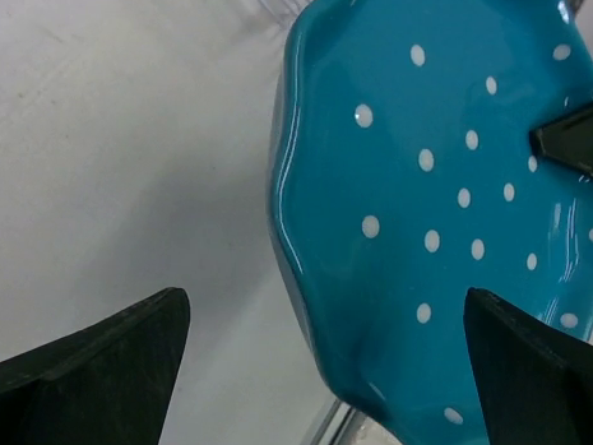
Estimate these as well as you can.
Q1. Which one's further back, point (165,161) or point (422,362)? Use a full sentence.
A1. Comparing how far point (165,161) and point (422,362) are from the camera, the farther is point (165,161).

Q2. How far is point (221,107) from where the picture was taken? Use a full sentence.
A2. From the lens, point (221,107) is about 36.1 cm away.

Q3. Of point (307,320) and point (72,77), which sits deeper in the scene? Use a full sentence.
A3. Between point (307,320) and point (72,77), the one lying at greater depth is point (72,77).

